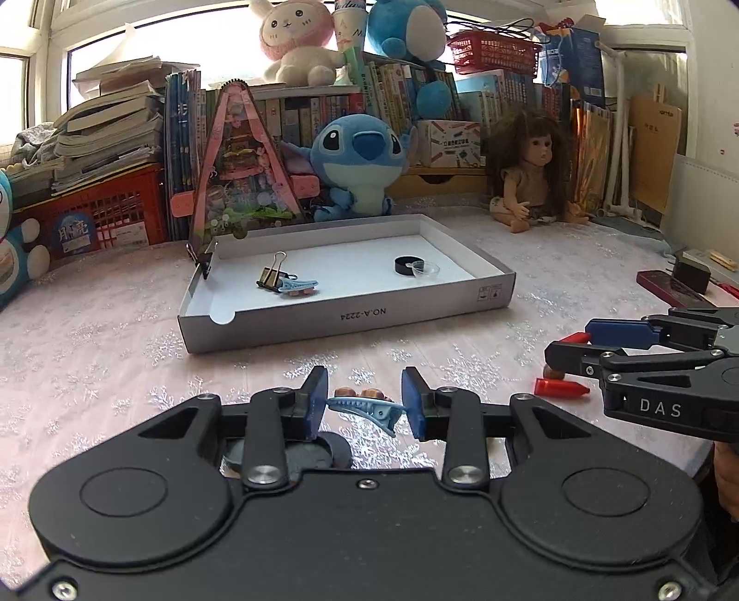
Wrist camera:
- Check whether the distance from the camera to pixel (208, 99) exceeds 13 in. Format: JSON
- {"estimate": true}
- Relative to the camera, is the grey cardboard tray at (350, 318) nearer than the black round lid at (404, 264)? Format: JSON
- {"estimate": true}
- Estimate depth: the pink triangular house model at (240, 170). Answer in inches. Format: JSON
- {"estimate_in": 17.5}
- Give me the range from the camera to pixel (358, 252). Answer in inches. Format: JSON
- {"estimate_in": 17.7}
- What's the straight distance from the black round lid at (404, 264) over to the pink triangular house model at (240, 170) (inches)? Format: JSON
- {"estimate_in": 10.4}
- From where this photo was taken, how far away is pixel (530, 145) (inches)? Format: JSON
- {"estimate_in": 21.4}
